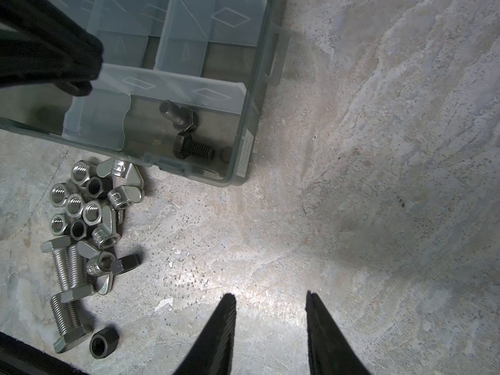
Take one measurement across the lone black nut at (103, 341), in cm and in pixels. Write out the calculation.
True size ≈ 2.3 cm
Opposite edges: (98, 331), (110, 354)
Apparent size = √((110 − 98)² + (354 − 331)²) = 26 px
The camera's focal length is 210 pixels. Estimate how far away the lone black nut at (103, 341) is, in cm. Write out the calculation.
Depth = focal length × true size / apparent size = 210 × 2.3 / 26 = 18.6 cm
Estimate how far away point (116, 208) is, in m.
0.205
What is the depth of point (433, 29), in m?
0.179
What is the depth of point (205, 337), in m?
0.066
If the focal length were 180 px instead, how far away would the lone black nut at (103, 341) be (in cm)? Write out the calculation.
Depth = focal length × true size / apparent size = 180 × 2.3 / 26 = 15.9 cm
